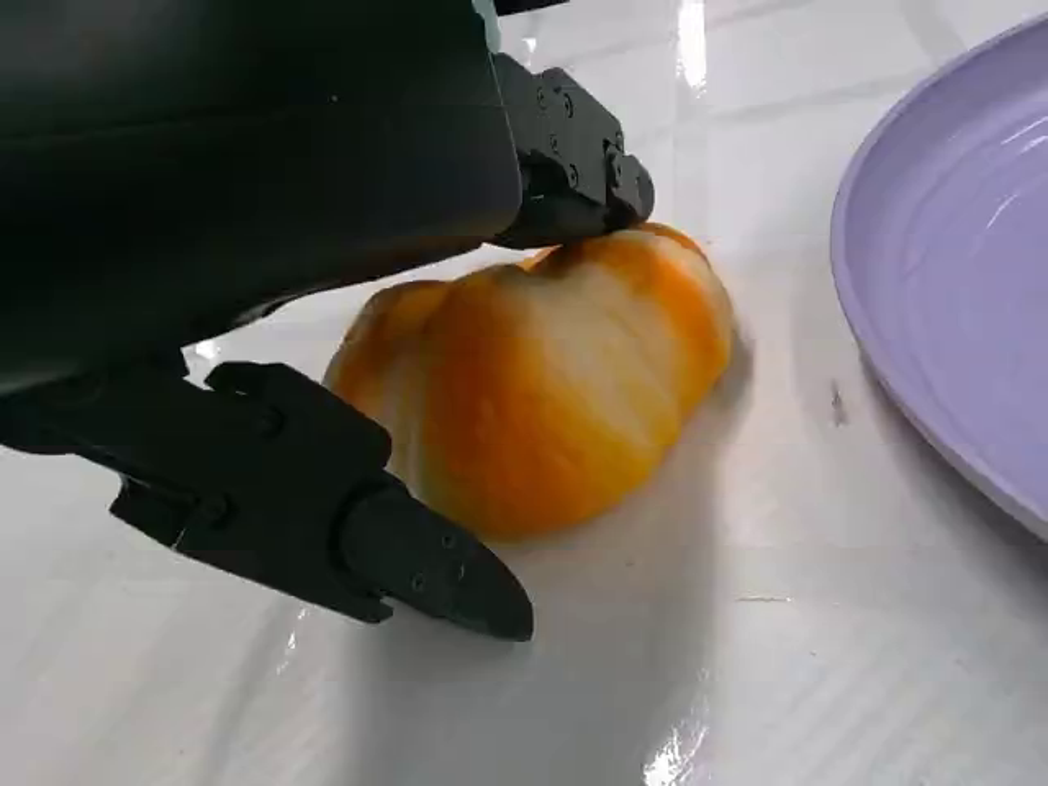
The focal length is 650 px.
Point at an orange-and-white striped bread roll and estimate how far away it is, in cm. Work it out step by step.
Pixel: (541, 395)
Endpoints: (508, 264), (573, 526)
Size in pixels = √((573 − 508)² + (526 − 264)²) = 270 px
Real size ≈ 5.6 cm
Depth = focal length × real size / size in pixels = 650 × 5.6 / 270 = 13.5 cm
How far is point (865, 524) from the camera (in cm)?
12.7
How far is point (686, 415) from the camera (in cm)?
14.9
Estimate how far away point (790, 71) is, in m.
0.25
